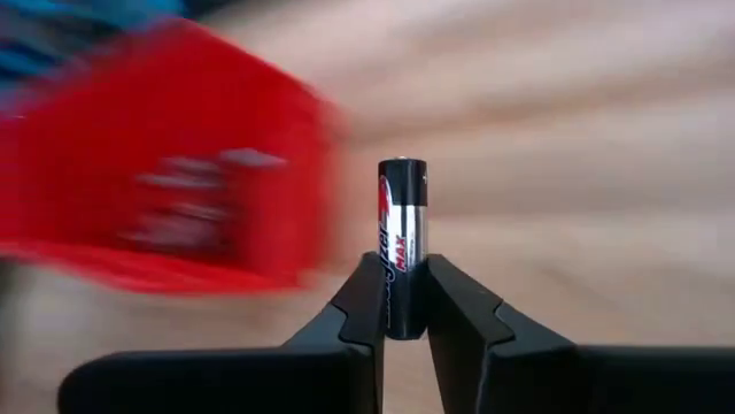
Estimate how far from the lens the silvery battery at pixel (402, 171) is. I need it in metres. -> 0.093 metres
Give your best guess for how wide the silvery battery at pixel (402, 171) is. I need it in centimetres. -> 1.2 centimetres
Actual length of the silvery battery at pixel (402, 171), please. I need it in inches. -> 1.8 inches
